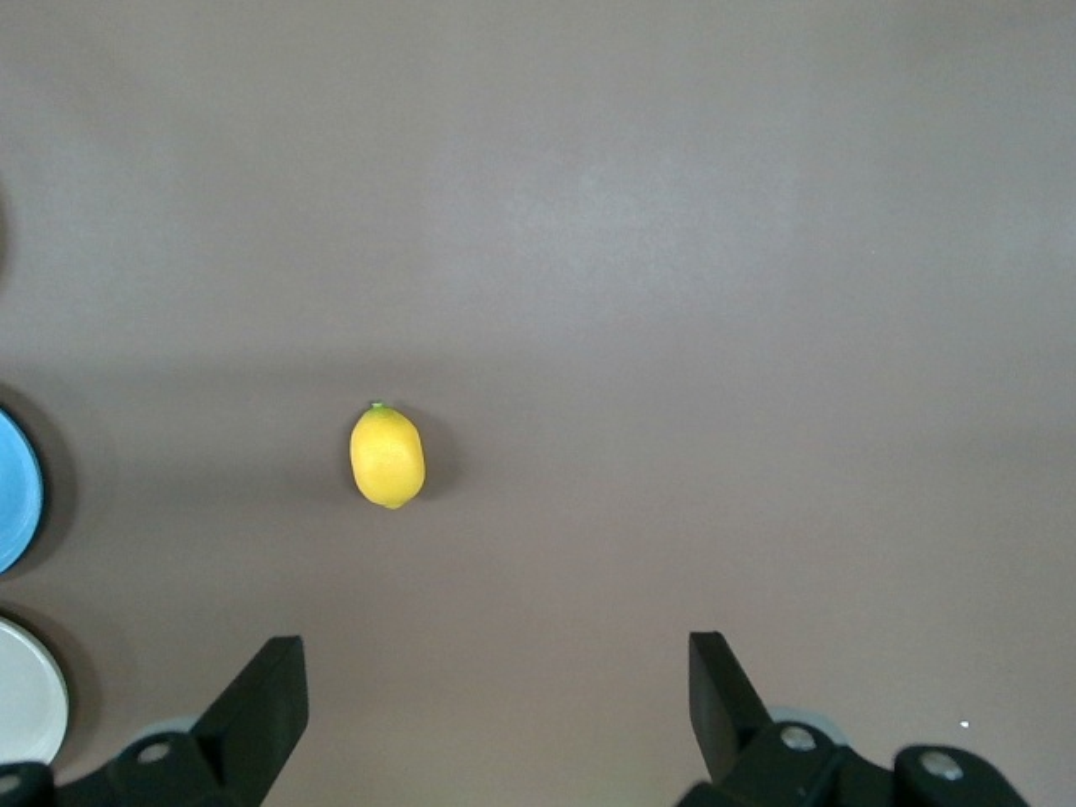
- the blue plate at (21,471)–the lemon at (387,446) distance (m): 0.33
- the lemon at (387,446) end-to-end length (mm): 93
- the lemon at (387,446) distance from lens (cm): 54
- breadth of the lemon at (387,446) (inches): 2
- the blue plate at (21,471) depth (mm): 562
